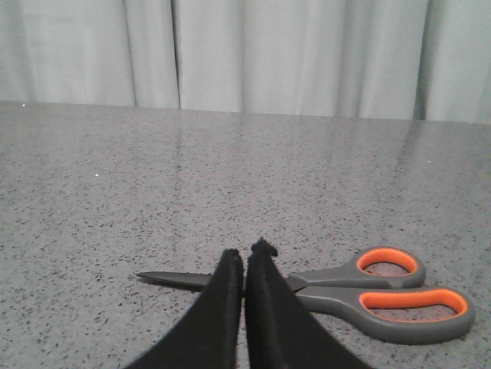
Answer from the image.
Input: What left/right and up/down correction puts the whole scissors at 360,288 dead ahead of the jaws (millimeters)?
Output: 72 millimeters to the right / 78 millimeters down
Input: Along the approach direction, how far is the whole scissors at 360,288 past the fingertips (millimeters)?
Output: 94 millimeters
